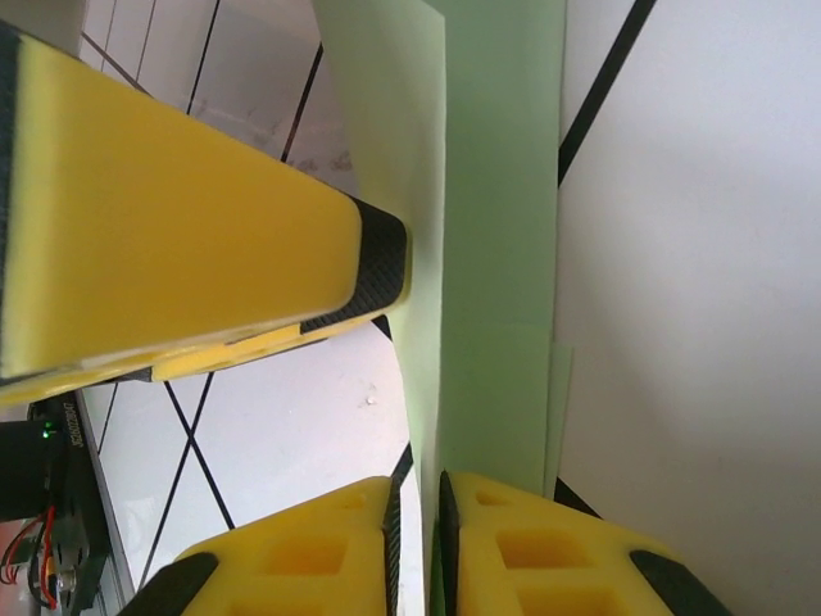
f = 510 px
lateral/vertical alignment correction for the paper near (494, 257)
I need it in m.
0.014 meters to the right, then 0.038 meters up
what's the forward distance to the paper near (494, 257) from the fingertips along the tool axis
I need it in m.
approx. 0.027 meters
